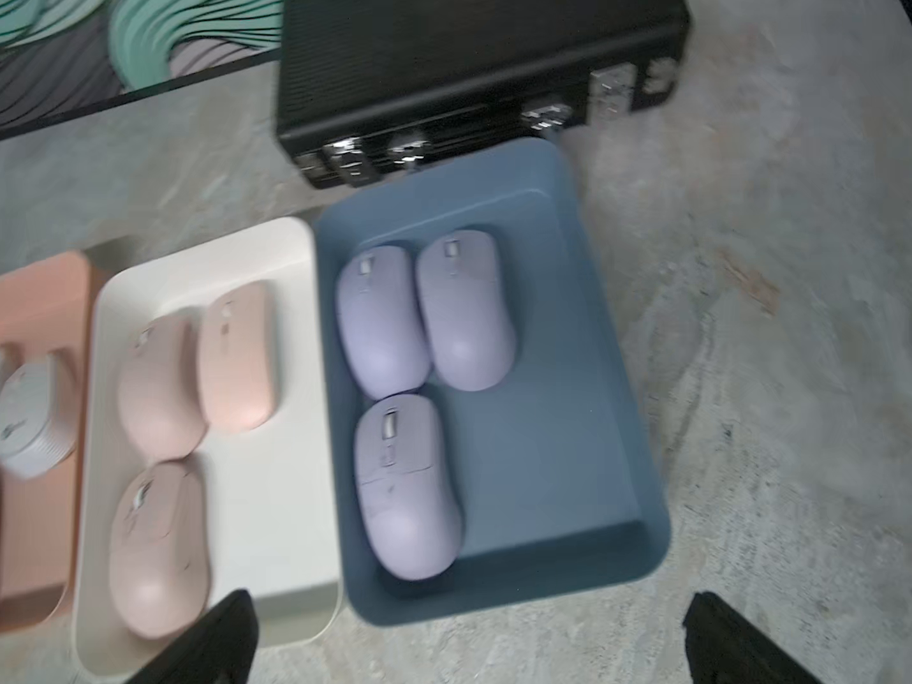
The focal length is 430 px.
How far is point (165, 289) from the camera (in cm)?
37.0
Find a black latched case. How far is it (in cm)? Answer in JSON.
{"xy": [413, 78], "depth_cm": 30.7}
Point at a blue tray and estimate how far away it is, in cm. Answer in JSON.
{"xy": [553, 479], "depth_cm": 27.9}
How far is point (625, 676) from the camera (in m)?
0.247
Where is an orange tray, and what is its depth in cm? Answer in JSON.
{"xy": [27, 311], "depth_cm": 40.8}
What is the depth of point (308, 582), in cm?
29.5
